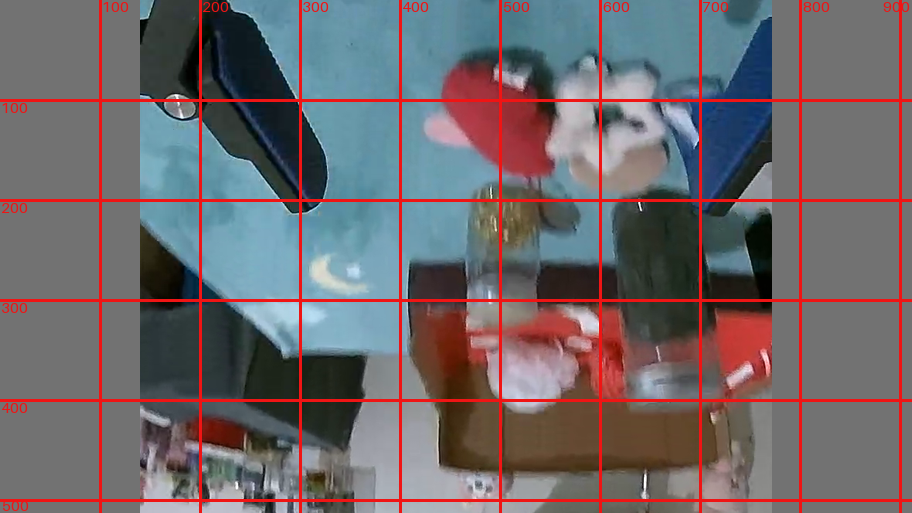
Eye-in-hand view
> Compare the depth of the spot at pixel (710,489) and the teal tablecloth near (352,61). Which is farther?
the spot at pixel (710,489)
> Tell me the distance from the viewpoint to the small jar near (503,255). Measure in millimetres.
263 mm
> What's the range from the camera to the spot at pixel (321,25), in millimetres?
187 mm
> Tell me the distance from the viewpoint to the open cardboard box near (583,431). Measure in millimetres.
534 mm
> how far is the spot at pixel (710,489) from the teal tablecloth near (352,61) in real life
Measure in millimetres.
1446 mm
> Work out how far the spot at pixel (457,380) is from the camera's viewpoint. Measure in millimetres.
577 mm
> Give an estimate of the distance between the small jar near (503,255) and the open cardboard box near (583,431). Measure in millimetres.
366 mm
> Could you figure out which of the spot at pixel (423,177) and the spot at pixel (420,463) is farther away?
the spot at pixel (420,463)
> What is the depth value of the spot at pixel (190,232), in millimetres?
336 mm
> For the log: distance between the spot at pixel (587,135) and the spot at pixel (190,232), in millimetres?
297 mm
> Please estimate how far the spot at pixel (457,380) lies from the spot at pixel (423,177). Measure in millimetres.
357 mm
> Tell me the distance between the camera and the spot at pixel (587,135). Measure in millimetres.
215 mm
